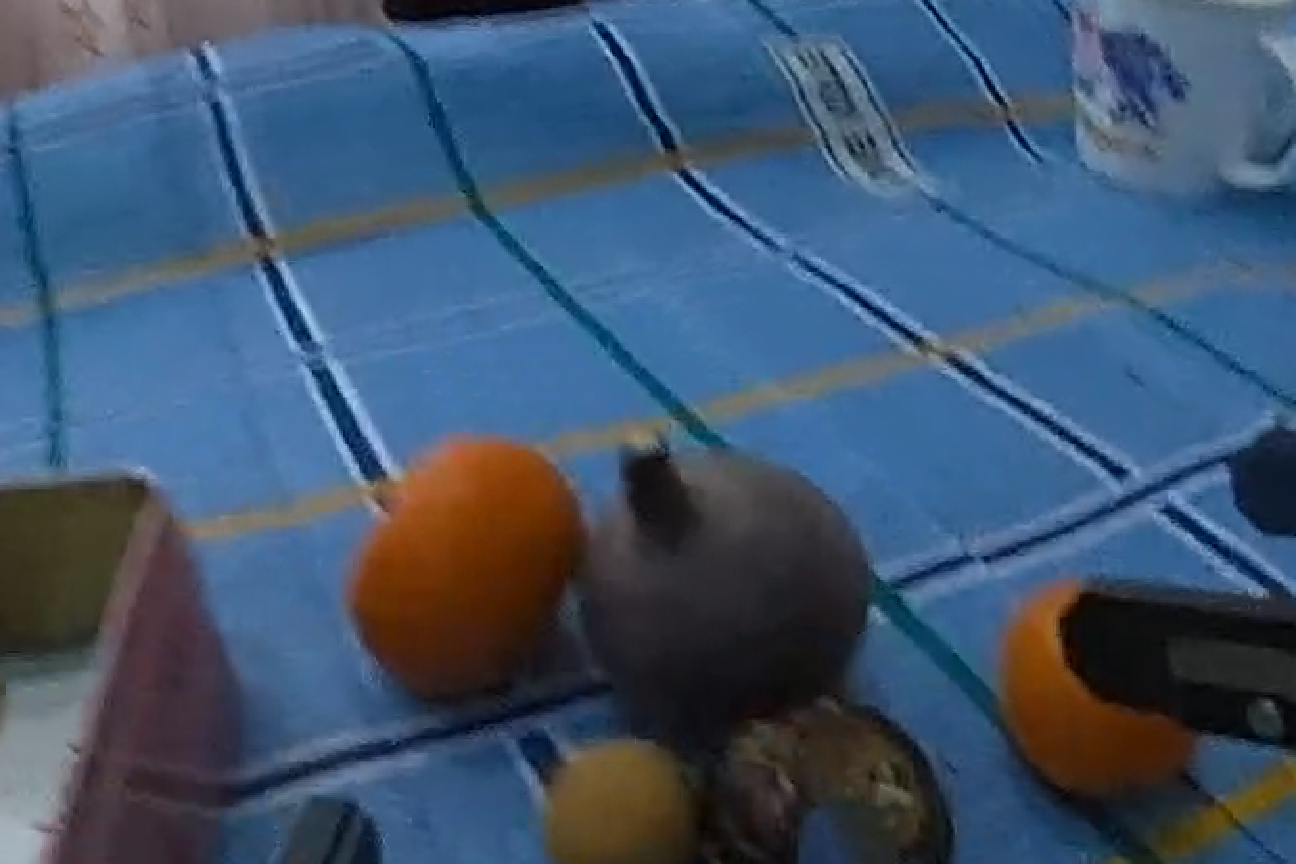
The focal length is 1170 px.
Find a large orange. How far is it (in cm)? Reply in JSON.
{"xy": [464, 568], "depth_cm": 19.7}
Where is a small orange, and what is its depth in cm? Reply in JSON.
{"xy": [1093, 750], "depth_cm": 17.3}
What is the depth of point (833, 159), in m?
0.431
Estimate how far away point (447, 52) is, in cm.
41.3
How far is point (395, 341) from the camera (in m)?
0.332
